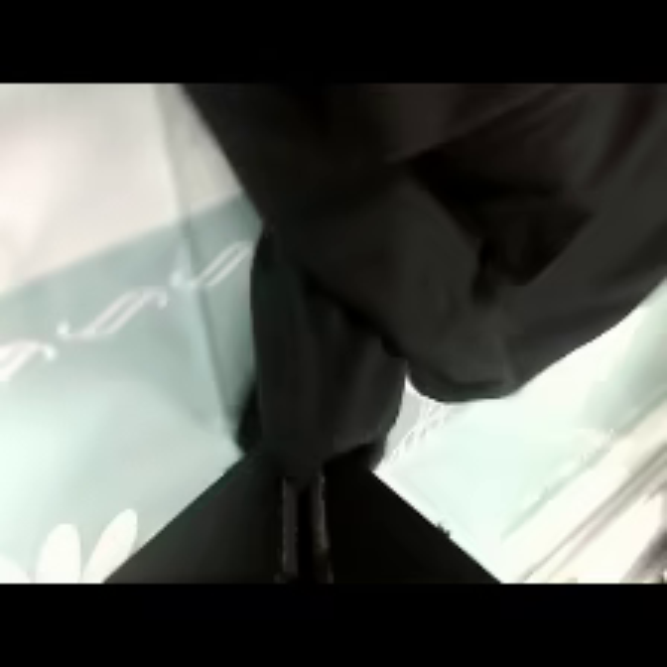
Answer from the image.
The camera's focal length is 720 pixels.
**Question:** how far away is the surface at x=236, y=317 from the surface at x=177, y=221
(in cm)
**Answer:** around 4.1cm

**Question:** how far away is the surface at x=81, y=477 from the surface at x=519, y=549
(in cm)
**Answer:** around 30.4cm

**Question:** how far away is the surface at x=305, y=159 from the surface at x=218, y=236
(in cm)
**Answer:** around 3.9cm

**Question:** Check which of the surface at x=269, y=192 and the surface at x=519, y=549 is farther from the camera.
**Answer:** the surface at x=519, y=549

**Question:** i need the depth for the surface at x=81, y=477
(in cm)
**Answer:** around 22.1cm

**Question:** Please tell me the depth of the surface at x=177, y=221 as seen from the camera. (in cm)
**Answer:** around 20.5cm

**Question:** How far away from the viewer does the surface at x=236, y=317 sit, in cm?
**Answer:** around 23.4cm

**Question:** Where along the depth axis is the surface at x=218, y=236, counting from the camera, in cm?
**Answer:** around 21.7cm

